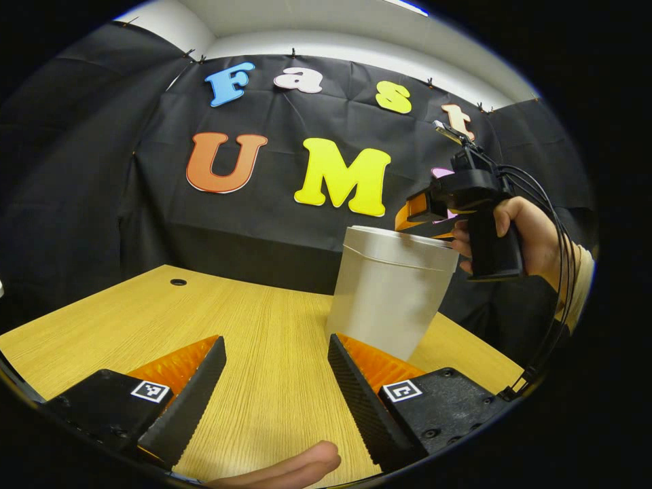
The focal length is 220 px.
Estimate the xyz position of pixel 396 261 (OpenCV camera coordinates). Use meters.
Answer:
(0.104, 0.027, 0.307)

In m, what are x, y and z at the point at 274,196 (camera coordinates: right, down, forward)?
(-0.165, -0.182, 0.690)

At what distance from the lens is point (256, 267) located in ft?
2.32

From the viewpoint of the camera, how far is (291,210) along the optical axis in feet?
2.31

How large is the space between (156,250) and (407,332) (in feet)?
2.74

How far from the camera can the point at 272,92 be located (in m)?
0.66

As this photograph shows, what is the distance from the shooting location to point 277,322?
0.48 m

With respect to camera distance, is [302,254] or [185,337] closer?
[185,337]

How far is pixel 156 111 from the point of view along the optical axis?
0.52 m

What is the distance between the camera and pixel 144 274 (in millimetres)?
508

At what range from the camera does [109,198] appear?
46.1 centimetres

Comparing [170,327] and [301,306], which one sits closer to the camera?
[170,327]

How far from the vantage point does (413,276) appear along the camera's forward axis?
313 millimetres

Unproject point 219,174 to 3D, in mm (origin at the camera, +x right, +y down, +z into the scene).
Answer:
(-352, -279, 639)

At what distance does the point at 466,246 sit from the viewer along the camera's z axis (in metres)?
0.25

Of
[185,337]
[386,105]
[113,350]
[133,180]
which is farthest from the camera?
[386,105]

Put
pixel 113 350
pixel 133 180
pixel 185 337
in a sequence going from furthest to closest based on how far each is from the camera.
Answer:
pixel 133 180 > pixel 185 337 > pixel 113 350

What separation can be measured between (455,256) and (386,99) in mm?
893

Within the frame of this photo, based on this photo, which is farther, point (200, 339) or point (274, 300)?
point (274, 300)

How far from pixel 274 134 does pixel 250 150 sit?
11.5 cm

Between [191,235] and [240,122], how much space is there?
0.51 metres

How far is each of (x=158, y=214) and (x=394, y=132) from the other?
997 mm

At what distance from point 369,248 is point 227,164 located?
23.70 inches
